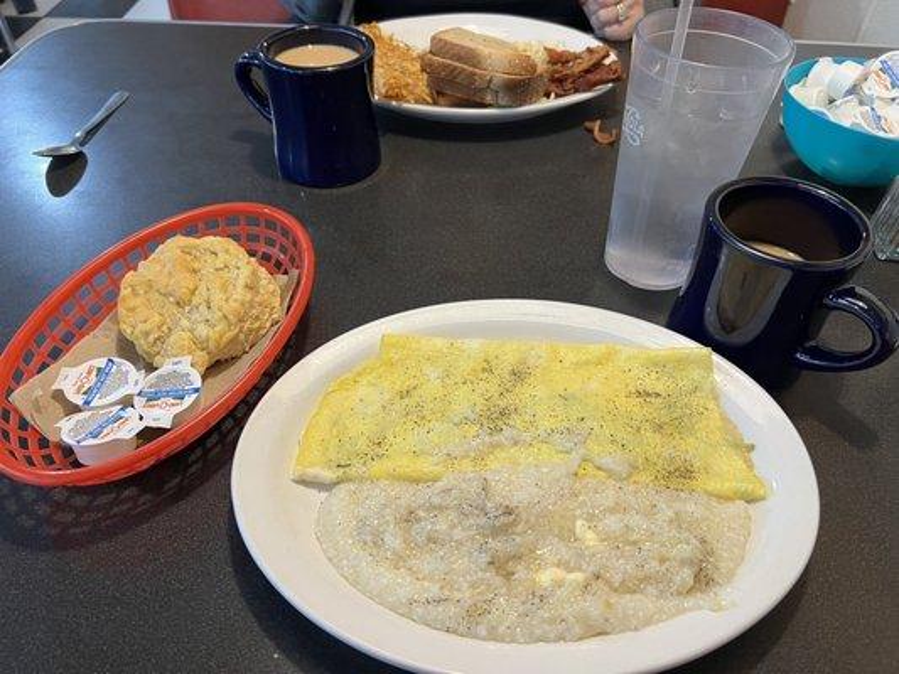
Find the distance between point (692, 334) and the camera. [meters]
It's about 0.539 meters away.
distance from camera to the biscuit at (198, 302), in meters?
Somewhere near 0.540 meters.
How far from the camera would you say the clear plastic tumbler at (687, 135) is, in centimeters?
55.7 centimeters or so.
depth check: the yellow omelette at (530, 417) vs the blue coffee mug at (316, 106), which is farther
The blue coffee mug is the farther one.
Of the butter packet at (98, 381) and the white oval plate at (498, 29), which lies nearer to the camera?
The butter packet is the nearer one.
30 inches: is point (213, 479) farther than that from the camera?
no
